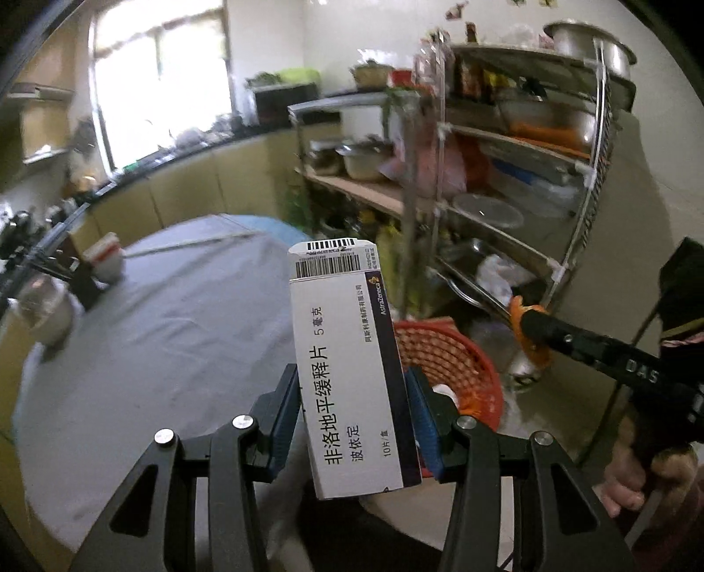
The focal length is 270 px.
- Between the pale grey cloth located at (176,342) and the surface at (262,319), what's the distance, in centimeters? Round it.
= 16
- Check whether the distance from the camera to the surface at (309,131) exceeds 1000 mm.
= yep
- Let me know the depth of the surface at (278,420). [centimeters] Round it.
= 8
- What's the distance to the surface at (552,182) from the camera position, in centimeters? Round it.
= 46
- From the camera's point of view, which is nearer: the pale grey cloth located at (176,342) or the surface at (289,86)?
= pale grey cloth located at (176,342)
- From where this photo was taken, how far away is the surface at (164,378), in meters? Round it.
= 0.31
